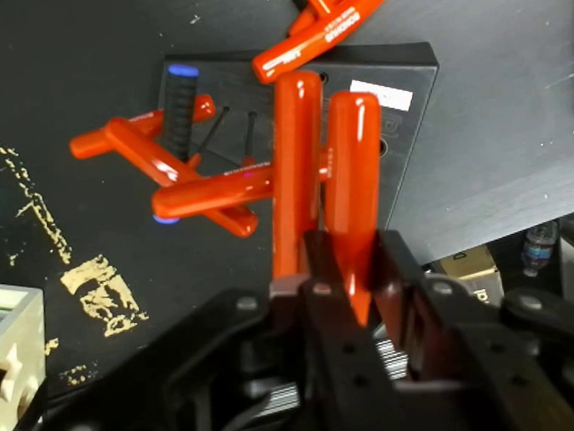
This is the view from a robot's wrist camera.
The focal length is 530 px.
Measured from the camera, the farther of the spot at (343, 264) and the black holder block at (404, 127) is the black holder block at (404, 127).
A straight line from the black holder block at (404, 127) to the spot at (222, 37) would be one hundred fifty-five millimetres long.
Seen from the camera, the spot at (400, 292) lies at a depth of one hundred thirty-eight millimetres.
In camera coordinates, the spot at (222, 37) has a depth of four hundred four millimetres.
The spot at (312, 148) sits one hundred eighty-five millimetres from the camera.
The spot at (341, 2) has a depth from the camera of three hundred seventy-six millimetres.
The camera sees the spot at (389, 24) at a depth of four hundred six millimetres.
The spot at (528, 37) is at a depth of four hundred thirteen millimetres.
